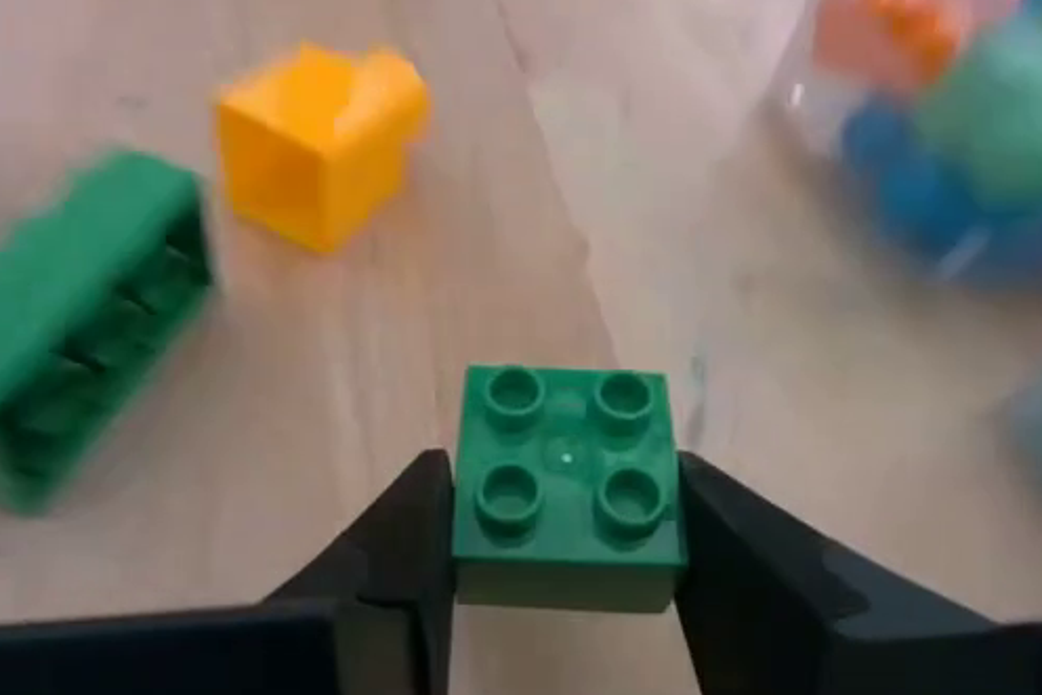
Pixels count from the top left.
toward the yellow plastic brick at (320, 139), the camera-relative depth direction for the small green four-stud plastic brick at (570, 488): farther
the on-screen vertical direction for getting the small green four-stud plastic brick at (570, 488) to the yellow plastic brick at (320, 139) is up
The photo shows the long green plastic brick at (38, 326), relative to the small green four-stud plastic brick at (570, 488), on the left.
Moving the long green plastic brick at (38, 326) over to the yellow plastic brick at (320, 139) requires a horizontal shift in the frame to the right.
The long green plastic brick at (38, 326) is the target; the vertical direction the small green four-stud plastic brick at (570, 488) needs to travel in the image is up.
